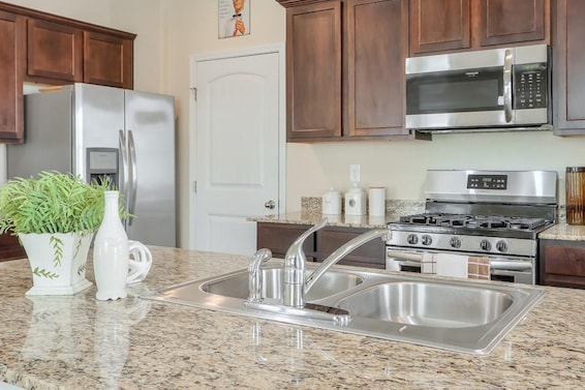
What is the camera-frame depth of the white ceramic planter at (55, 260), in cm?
153.5
